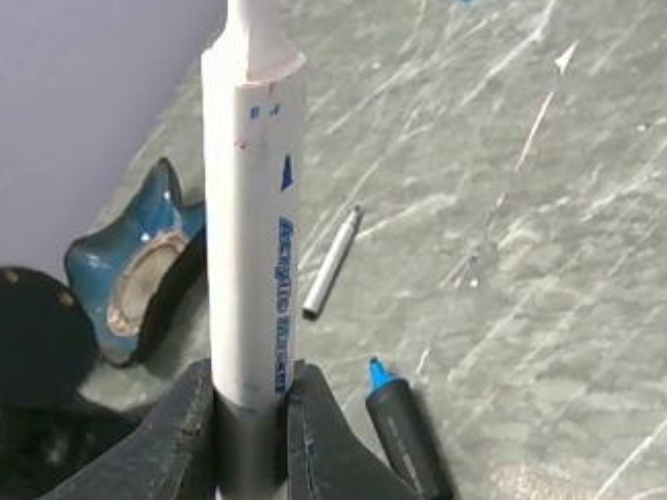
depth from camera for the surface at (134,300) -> 680 millimetres.
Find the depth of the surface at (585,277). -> 414 millimetres.
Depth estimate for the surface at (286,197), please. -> 106 millimetres.
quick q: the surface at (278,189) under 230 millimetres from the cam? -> Yep.
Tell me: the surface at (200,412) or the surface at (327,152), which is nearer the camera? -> The surface at (200,412).
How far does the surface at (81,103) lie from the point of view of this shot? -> 859 millimetres.
